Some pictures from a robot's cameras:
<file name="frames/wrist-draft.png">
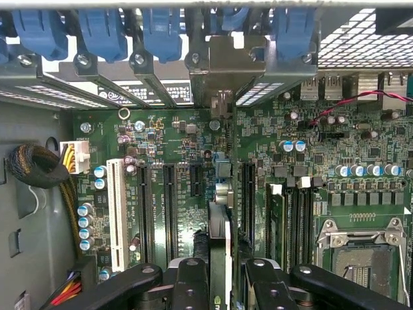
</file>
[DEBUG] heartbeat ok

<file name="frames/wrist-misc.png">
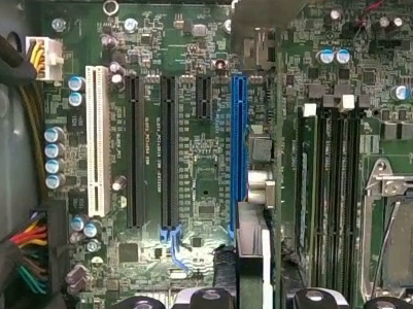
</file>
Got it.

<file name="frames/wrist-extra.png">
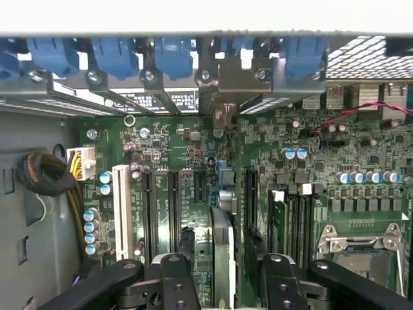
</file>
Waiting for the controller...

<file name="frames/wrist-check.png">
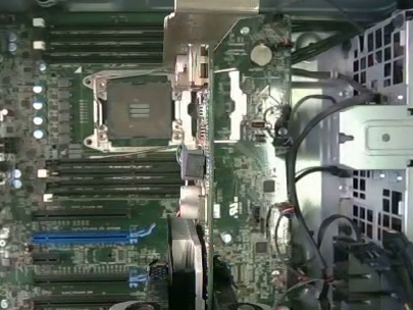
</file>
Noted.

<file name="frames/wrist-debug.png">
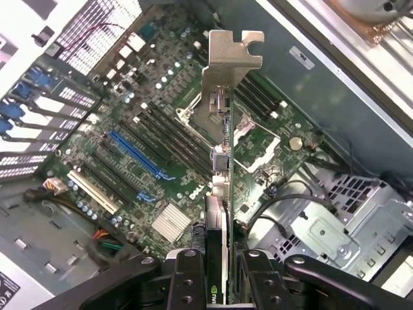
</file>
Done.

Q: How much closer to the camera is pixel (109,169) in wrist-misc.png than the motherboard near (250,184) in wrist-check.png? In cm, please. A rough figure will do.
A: 14 cm
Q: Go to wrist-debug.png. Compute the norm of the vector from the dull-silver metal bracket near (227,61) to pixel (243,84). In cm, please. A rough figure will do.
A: 27 cm
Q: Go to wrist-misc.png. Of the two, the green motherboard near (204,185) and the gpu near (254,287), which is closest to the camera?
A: the gpu
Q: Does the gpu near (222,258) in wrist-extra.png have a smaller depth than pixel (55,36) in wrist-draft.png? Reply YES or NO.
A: NO
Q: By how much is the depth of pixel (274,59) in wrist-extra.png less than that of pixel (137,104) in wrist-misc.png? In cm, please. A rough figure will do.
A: 14 cm
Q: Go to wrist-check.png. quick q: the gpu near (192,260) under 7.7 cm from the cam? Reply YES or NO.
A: NO
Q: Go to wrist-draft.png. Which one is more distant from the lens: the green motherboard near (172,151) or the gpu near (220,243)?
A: the green motherboard
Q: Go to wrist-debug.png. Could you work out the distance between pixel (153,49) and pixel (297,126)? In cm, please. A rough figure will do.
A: 24 cm
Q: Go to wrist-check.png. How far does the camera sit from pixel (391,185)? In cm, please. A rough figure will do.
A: 34 cm
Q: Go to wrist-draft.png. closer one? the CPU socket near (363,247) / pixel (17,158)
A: pixel (17,158)
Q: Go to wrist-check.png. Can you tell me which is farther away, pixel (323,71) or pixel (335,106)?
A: pixel (323,71)
